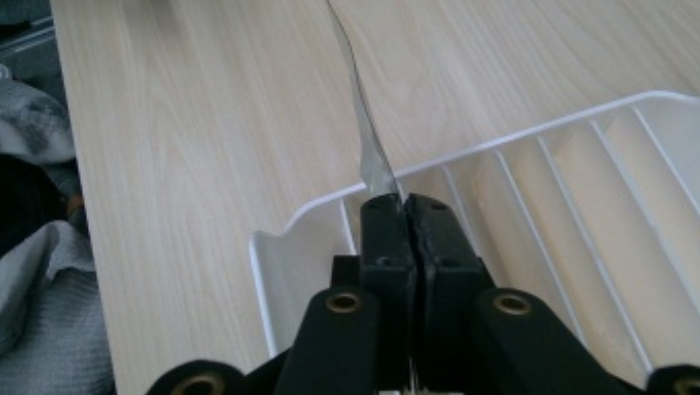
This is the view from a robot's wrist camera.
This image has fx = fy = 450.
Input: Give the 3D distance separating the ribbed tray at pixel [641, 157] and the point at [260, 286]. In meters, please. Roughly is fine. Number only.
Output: 0.21
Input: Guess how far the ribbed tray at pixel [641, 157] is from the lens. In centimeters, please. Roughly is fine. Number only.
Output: 24
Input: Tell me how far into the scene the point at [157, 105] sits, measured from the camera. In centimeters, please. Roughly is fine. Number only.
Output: 34
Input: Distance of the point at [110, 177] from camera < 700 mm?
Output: Yes.
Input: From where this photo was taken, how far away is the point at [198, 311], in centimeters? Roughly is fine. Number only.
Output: 28
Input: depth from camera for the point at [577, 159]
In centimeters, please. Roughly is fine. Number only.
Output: 25
